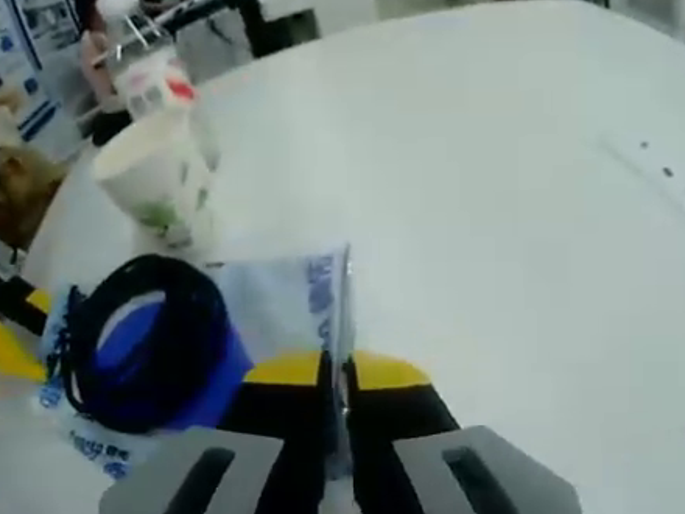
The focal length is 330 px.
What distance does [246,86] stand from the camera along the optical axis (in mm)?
389

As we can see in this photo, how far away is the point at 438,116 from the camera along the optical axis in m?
0.243

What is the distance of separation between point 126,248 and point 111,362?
0.114 metres

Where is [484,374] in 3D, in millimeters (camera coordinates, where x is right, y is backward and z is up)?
(58, -122, -50)

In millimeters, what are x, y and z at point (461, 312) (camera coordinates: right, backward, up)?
(54, -142, -26)

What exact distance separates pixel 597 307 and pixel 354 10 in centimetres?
199.7

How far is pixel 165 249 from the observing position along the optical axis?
20.3 centimetres

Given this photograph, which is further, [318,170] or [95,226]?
[95,226]

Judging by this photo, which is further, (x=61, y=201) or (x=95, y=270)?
(x=61, y=201)

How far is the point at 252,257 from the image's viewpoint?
0.618 feet

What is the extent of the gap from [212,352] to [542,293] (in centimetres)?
15.5

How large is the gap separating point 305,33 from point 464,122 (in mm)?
1774

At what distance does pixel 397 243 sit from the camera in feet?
0.572

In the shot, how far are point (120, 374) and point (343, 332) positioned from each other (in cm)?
11.7

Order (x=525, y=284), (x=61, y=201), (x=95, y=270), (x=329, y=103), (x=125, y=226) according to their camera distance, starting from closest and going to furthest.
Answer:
(x=525, y=284) < (x=95, y=270) < (x=125, y=226) < (x=329, y=103) < (x=61, y=201)

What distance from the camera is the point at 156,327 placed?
0.151 m

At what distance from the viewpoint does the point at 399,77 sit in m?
0.307

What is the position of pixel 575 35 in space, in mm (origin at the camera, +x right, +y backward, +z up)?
(370, -329, 324)

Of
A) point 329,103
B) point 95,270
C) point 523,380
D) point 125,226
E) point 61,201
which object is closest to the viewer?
point 523,380

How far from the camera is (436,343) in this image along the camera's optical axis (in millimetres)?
136

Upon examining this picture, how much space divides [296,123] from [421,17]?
397 mm

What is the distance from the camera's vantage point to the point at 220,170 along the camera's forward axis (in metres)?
0.262

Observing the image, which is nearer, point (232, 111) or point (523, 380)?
point (523, 380)
